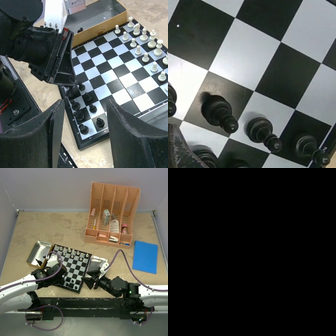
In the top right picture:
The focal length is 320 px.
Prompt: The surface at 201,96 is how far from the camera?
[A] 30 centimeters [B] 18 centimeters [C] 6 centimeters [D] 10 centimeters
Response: [B] 18 centimeters

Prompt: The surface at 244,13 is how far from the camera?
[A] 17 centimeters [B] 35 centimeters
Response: [A] 17 centimeters

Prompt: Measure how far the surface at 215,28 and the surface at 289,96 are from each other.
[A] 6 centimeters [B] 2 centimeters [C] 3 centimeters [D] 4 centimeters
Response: [A] 6 centimeters

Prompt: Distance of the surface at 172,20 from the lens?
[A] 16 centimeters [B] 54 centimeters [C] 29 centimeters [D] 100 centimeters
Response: [A] 16 centimeters

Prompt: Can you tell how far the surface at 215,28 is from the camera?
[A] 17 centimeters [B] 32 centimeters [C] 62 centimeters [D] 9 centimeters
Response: [A] 17 centimeters

